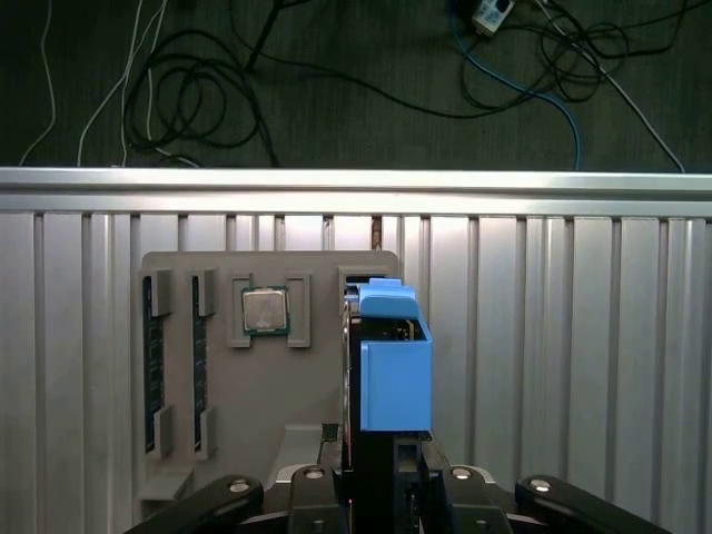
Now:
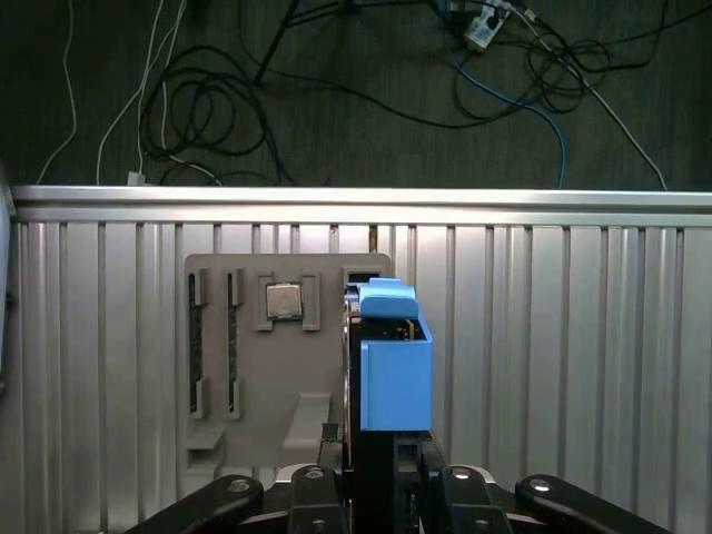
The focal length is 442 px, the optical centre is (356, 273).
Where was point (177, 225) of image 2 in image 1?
[133, 215]
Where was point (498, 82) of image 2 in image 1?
[509, 69]
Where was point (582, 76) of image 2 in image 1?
[598, 62]
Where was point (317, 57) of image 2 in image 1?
[314, 42]
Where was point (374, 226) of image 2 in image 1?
[378, 217]
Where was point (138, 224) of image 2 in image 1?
[84, 214]
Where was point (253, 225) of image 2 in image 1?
[227, 215]
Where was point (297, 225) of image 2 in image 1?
[282, 216]
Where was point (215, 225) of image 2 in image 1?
[180, 215]
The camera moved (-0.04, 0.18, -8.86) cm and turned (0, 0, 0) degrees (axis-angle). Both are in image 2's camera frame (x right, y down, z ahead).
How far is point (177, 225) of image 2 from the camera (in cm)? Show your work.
Match in image 1: (133, 215)
Lens distortion: small
Corrected for the turn = (133, 215) rotated by (0, 0, 0) degrees = (133, 215)
Parallax in x = 133 - 177 = -44 px
Pixels from centre = 133 - 356 = -223 px
Depth = (focal length · move right - pixels from centre · move ahead) / parallax = (442 · (-0.04) - (-223) · (-8.86)) / (-44) = (-17.68 - 1975.78) / (-44) = -1993.46 / (-44) = 45.3 cm
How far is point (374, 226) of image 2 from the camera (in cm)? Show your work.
Match in image 1: (378, 217)
Lens distortion: small
Corrected for the turn = (378, 217) rotated by (0, 0, 0) degrees = (378, 217)
Parallax in y = 217 - 226 = -9 px, too small to triangulate
Estimated depth ≈ 45.4 cm
